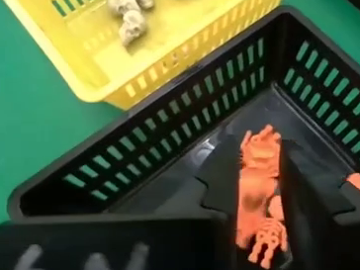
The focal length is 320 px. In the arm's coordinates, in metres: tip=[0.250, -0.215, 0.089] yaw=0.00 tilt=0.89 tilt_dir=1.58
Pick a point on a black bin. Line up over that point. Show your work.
Black bin: pixel (325, 93)
Going straight down, the gripper lands at: (252, 195)
Error right in the image ≈ 0.043 m
Error up in the image ≈ 0.054 m
Image right, in the arm's axes = (cos(yaw), sin(yaw)) = (cos(0.00), sin(0.00)) = (1.000, 0.000)
Image up, in the arm's axes = (-sin(yaw), cos(yaw)) = (0.000, 1.000)
Move = error right · image right + error up · image up = 0.043 · (1.000, 0.000) + 0.054 · (0.000, 1.000) = (0.043, 0.054) m
New position = tip + move = (0.250, -0.215) + (0.043, 0.054) = (0.293, -0.161) m
Length of the move = √(0.043² + 0.054²) = 0.069 m
Already lined up (within 0.02 m)? 0.069 ≥ 0.02, so no
